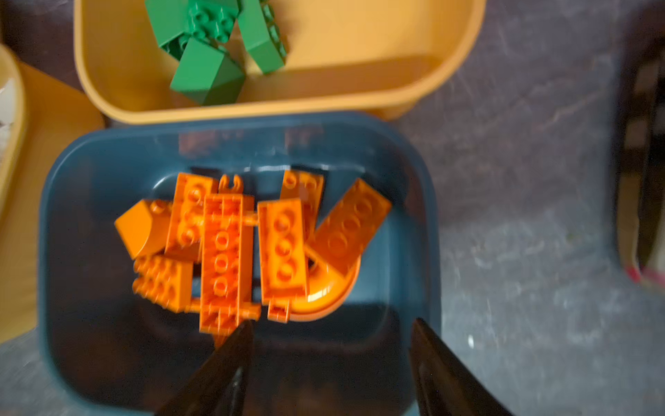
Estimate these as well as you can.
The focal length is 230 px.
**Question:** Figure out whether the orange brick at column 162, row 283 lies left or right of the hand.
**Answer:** left

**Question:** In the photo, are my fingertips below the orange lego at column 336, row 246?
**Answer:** yes

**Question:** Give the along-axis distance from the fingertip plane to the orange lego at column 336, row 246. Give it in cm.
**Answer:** 6 cm

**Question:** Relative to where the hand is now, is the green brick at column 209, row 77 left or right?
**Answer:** left

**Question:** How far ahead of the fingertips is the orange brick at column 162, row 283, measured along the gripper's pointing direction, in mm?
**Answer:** 72 mm

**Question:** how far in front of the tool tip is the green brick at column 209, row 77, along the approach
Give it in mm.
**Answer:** 127 mm

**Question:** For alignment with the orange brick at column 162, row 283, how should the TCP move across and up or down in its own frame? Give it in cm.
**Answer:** left by 13 cm and down by 4 cm

